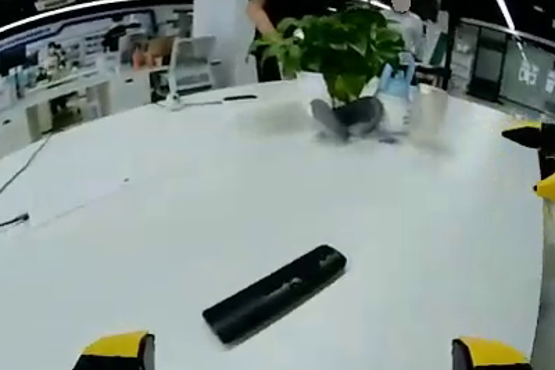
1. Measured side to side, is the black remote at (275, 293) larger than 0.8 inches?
Yep.
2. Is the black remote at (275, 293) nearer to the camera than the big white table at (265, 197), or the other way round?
The black remote.
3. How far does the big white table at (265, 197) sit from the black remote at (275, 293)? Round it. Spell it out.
Seven inches.
